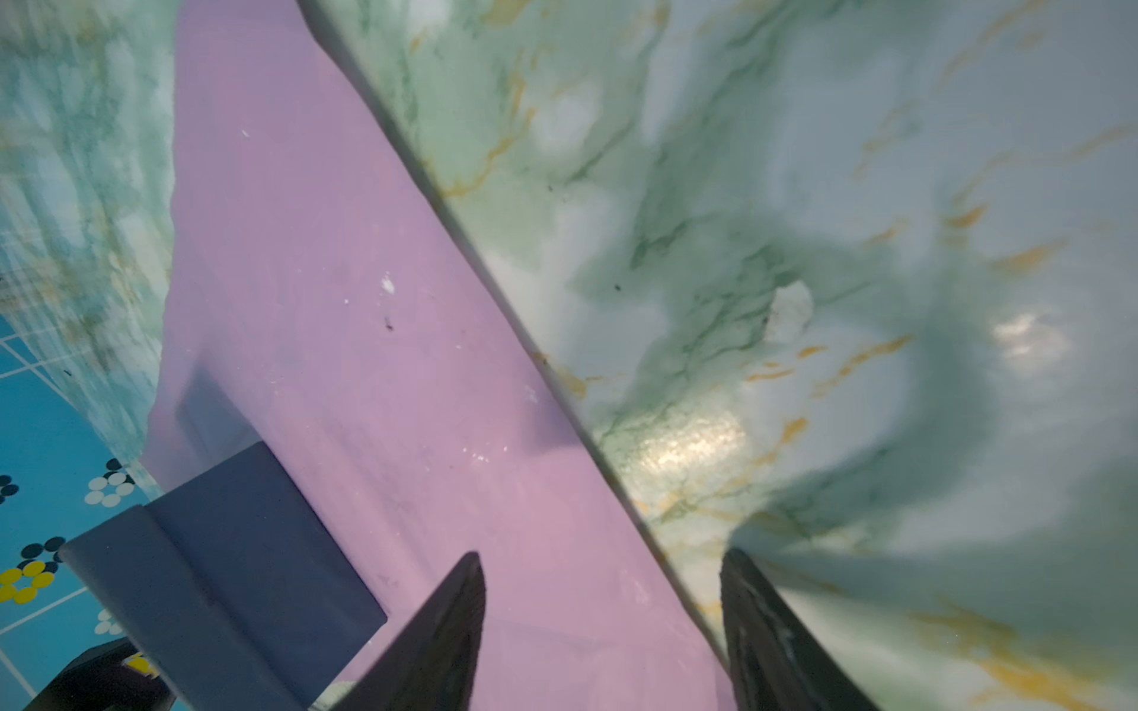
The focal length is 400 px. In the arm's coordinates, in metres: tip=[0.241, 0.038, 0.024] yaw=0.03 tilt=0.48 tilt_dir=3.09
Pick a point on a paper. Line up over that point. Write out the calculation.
Paper: pixel (369, 307)
Where the gripper would land: (626, 520)
Error right in the picture ≈ -0.089 m
Error up in the picture ≈ 0.044 m
Picture right, in the arm's axes = (cos(yaw), sin(yaw)) = (cos(0.03), sin(0.03)) = (1.000, 0.030)
Picture up, in the arm's axes = (-sin(yaw), cos(yaw)) = (-0.030, 1.000)
Move = error right * picture right + error up * picture up = -0.089 * (1.000, 0.030) + 0.044 * (-0.030, 1.000) = (-0.090, 0.041) m
Target = tip + move = (0.241, 0.038) + (-0.090, 0.041) = (0.151, 0.079) m
Length of the move = sqrt((-0.090)^2 + 0.041^2) = 0.099 m
Lined up before moving (within 0.02 m)? 0.099 >= 0.02, so no
